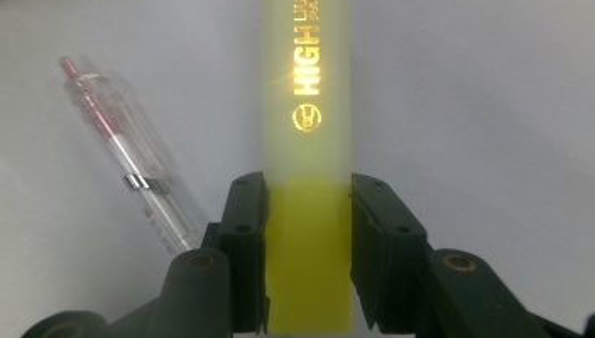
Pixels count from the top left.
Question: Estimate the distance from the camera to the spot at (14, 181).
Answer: 130 mm

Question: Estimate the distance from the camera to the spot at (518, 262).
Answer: 134 mm

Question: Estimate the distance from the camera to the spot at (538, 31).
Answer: 150 mm

